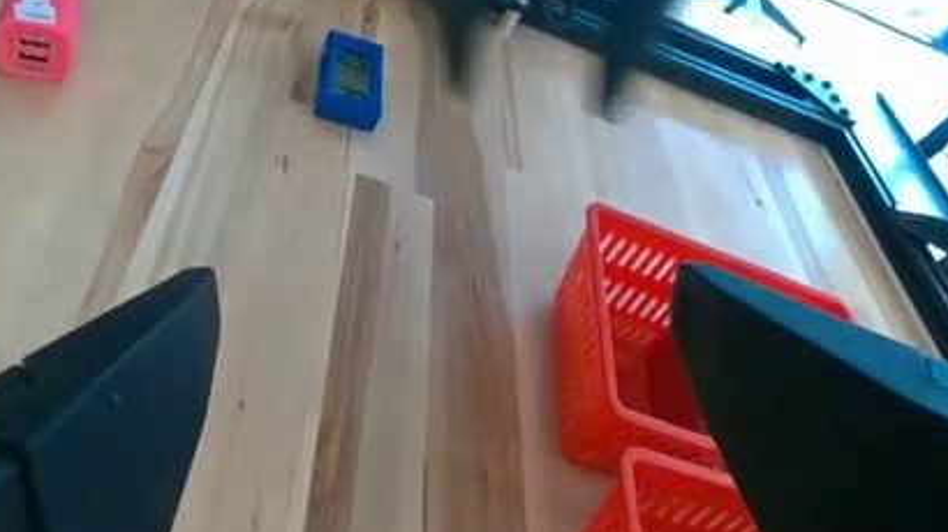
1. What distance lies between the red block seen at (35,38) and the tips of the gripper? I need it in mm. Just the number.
294
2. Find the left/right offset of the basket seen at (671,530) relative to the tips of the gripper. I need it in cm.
right: 9.8
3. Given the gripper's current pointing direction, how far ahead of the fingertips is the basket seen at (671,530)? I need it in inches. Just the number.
4.8
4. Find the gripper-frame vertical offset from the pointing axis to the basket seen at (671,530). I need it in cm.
down: 17.7
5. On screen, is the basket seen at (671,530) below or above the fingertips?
below
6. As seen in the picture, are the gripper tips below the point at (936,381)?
no
